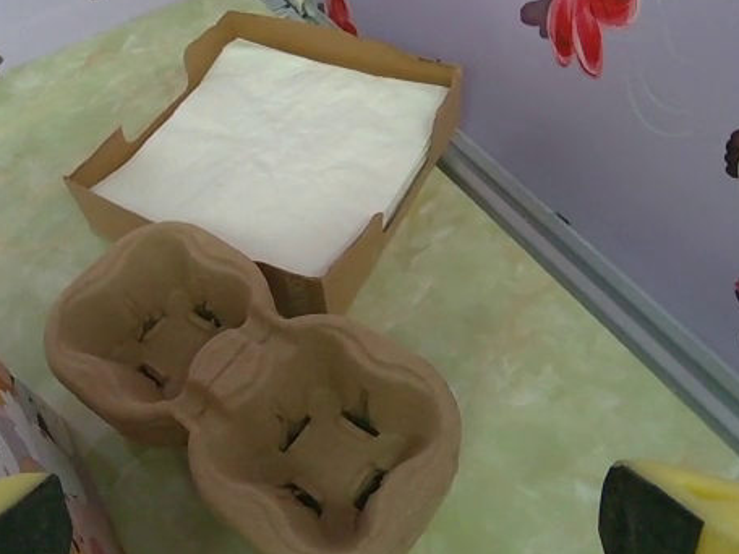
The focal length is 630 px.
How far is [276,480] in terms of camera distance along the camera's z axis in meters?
0.302

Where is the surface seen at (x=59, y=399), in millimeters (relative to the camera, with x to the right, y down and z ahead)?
(-189, 75, 373)

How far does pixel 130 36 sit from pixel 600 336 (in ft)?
1.636

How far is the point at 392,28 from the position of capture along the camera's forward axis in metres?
0.564

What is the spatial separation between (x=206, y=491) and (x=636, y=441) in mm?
225

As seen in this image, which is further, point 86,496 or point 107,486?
point 107,486

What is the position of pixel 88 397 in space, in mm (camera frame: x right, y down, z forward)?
(-134, 58, 294)

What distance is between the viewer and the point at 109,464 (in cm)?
35.0

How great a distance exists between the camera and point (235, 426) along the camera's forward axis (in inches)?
11.35

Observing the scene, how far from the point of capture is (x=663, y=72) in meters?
0.351

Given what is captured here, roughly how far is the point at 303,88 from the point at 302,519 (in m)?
0.320

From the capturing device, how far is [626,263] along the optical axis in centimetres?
45.0

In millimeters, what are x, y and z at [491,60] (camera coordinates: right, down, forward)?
(90, -161, 469)

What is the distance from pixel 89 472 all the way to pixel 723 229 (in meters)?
0.384

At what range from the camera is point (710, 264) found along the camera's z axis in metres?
0.392

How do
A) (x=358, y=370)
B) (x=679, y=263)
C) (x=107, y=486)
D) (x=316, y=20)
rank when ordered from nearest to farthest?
1. (x=358, y=370)
2. (x=107, y=486)
3. (x=679, y=263)
4. (x=316, y=20)

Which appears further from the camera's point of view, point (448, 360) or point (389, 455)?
point (448, 360)

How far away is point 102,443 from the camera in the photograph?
356 mm

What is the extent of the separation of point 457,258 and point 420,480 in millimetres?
188

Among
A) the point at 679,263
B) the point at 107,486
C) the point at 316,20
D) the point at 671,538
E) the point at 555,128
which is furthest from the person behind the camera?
the point at 316,20

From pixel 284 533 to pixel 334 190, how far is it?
228mm

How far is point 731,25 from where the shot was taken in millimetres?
307

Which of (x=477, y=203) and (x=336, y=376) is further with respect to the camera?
(x=477, y=203)
